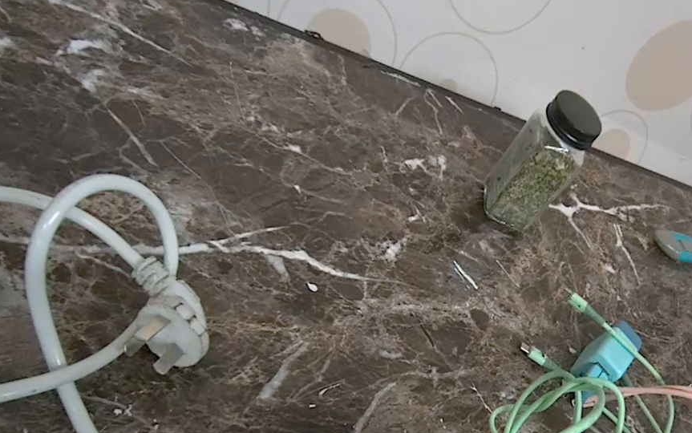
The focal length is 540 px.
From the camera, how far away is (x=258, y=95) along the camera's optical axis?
1.409 ft

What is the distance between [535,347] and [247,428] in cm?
21.2

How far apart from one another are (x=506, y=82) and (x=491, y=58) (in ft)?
0.106

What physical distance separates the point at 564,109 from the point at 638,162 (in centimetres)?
34.1

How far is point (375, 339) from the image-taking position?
338mm

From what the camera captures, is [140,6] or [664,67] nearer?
[140,6]

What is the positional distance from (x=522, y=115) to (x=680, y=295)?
250 mm

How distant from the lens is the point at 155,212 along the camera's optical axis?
29.7cm

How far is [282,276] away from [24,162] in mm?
135

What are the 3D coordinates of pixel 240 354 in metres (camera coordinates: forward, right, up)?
(0.307, -0.054, -0.071)

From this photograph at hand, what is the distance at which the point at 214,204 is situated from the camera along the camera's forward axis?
1.187 feet

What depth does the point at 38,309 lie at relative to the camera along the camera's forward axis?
256 mm

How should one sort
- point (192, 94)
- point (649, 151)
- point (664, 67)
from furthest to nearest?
point (649, 151), point (664, 67), point (192, 94)

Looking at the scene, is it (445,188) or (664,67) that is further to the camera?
(664,67)

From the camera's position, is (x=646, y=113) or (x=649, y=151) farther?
(x=649, y=151)

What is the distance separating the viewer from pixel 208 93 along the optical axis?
41.3 centimetres

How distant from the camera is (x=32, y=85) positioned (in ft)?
1.211

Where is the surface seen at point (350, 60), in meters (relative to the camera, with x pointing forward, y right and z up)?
(0.494, 0.011, 0.118)

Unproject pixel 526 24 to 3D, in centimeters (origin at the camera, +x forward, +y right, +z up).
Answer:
(52.2, 17.4, 17.0)

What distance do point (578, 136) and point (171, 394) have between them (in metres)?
0.296

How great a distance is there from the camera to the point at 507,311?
1.278 ft

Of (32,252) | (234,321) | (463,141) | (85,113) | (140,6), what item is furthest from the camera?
(463,141)

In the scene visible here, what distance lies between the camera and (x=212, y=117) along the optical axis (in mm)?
402
